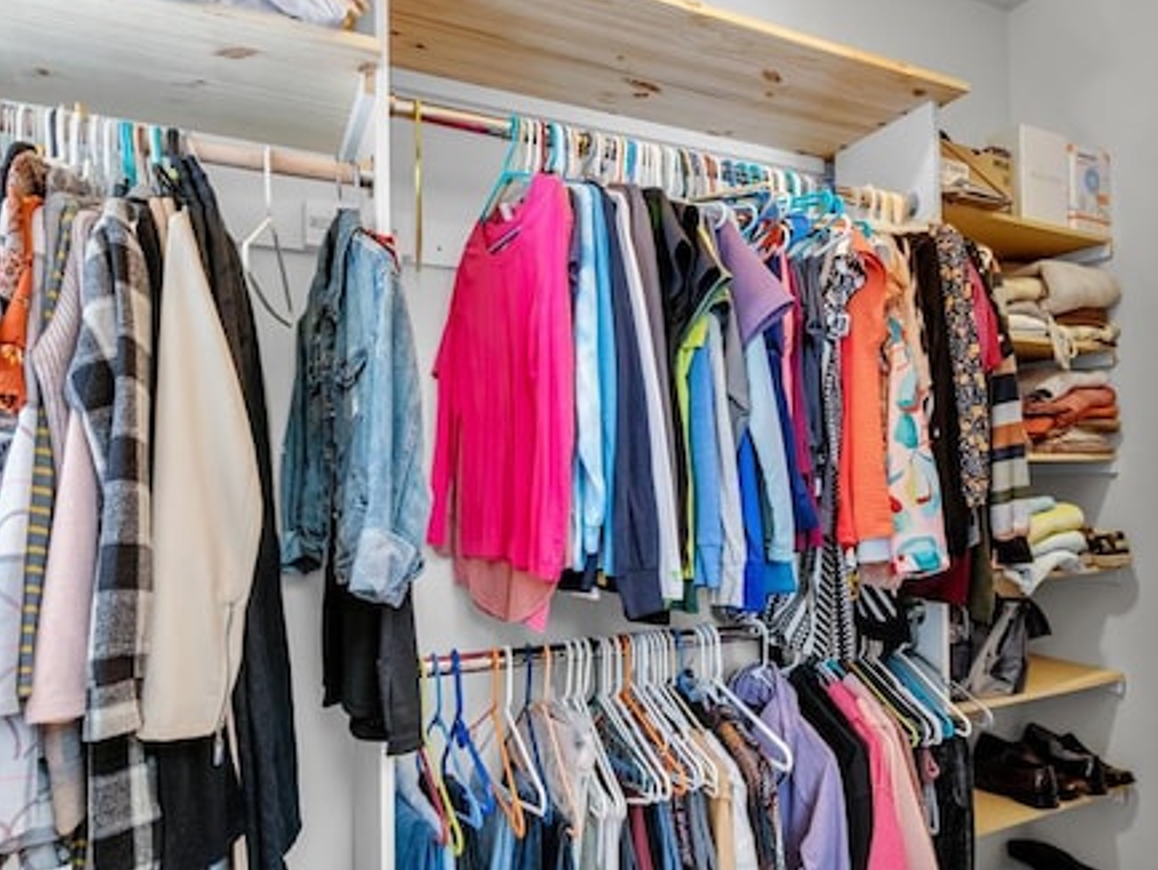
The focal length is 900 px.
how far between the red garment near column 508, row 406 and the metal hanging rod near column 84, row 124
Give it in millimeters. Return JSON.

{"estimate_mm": 591}

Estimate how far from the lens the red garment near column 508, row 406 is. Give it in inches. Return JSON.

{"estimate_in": 48.0}

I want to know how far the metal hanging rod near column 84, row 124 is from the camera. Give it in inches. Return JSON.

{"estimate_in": 40.9}

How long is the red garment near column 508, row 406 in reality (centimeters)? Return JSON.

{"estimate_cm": 59.6}

